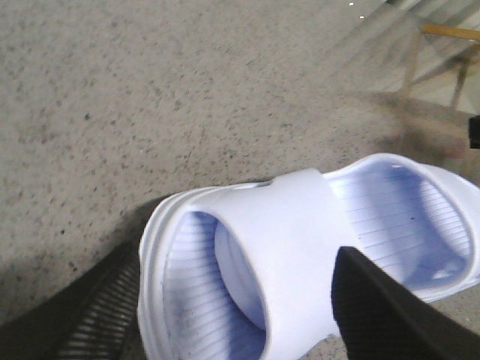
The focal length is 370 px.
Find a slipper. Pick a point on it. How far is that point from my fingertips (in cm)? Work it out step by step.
Where the fingertips would meet: at (239, 270), depth ≈ 11.6 cm
Slipper: at (237, 258), depth ≈ 17.6 cm
Forward = object depth - fingertip depth = 17.6 - 11.6 = 6.0 cm
Right of the fingertips ≈ -0.1 cm
Down from the fingertips ≈ 1.1 cm
Distance = sqrt(forward^2 + right^2 + down^2) = sqrt(6.0^2 + (-0.1)^2 + 1.1^2) = 6.1 cm
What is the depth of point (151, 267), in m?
0.148
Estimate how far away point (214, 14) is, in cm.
33.7
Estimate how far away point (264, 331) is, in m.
0.174
